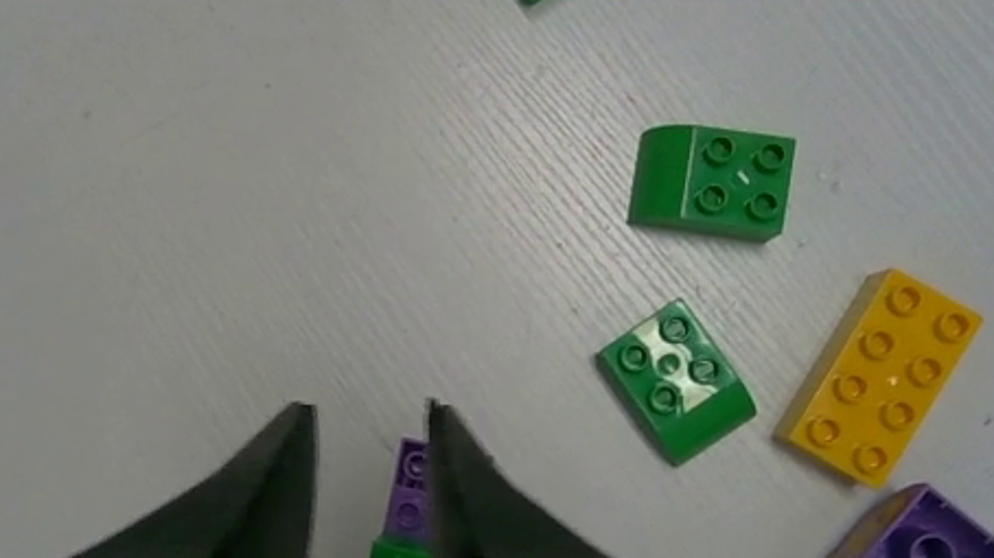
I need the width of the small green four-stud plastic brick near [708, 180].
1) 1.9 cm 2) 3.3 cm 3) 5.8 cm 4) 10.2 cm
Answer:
2) 3.3 cm
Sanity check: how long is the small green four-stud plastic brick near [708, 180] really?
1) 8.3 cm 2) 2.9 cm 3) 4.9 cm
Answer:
3) 4.9 cm
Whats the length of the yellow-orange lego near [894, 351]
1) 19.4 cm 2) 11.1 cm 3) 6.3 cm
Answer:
3) 6.3 cm
